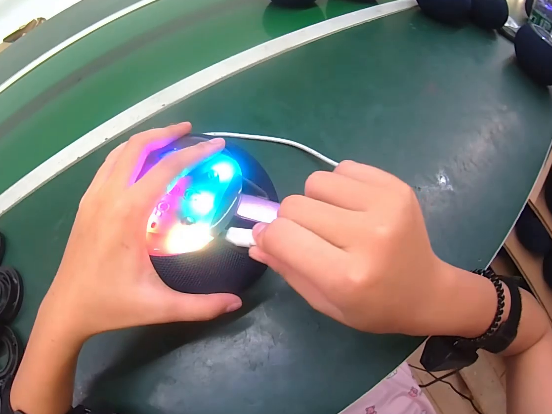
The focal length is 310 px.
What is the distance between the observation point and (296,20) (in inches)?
22.13

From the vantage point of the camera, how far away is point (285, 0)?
531mm

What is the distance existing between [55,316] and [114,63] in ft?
1.613

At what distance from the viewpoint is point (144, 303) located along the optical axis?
153 mm

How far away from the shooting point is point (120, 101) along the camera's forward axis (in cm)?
45.4

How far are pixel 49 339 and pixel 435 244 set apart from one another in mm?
327

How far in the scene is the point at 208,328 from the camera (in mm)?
241

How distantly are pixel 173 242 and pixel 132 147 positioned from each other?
67 mm

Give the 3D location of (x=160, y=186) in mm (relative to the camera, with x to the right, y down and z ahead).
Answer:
(-66, -12, 166)

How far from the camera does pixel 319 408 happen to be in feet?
0.683

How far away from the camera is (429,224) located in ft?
0.934

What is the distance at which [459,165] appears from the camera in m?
0.317

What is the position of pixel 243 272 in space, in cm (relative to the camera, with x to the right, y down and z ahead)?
(-2.0, 4.2, 19.2)

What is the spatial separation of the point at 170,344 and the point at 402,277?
19.7cm

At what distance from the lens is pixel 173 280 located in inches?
6.71

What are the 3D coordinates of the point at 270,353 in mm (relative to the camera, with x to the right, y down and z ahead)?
(0, 120, 231)

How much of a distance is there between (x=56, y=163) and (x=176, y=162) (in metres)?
0.289
